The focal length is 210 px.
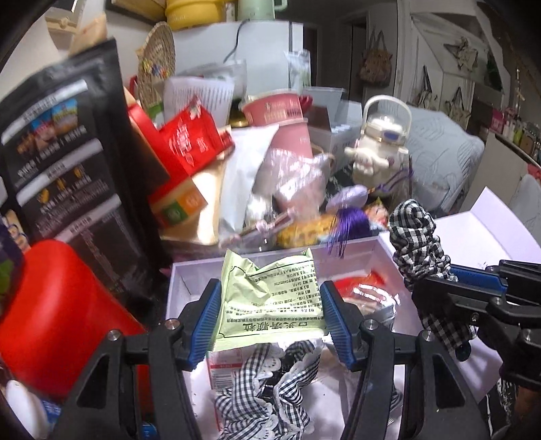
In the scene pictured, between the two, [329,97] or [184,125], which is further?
[329,97]

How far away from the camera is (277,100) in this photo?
0.24 m

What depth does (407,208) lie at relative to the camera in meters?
0.09

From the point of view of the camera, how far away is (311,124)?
37.3 cm

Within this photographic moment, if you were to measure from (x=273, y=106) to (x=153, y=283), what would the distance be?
254 mm

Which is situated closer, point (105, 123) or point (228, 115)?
point (105, 123)

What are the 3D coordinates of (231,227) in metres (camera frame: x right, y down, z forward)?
(-0.042, 0.008, 0.220)

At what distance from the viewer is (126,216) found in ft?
0.49

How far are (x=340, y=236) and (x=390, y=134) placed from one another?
8.81 inches

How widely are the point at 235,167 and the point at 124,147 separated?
13.3 centimetres

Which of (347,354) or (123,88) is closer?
(347,354)

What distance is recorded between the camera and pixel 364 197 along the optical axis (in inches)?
10.23

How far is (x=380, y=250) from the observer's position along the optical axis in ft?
0.67

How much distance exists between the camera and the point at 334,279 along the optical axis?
0.717 ft

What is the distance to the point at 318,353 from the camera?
125 mm

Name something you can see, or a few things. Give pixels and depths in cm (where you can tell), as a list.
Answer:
- tall black pouch (67, 162)
- red canister (56, 312)
- red foil packet (365, 288): 19.0 cm
- open white box (188, 281): 19.4 cm
- crumpled pale green packet (270, 295): 11.5 cm

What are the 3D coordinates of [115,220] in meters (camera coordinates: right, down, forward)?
(-0.128, -0.001, 0.138)

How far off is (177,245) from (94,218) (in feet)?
0.30
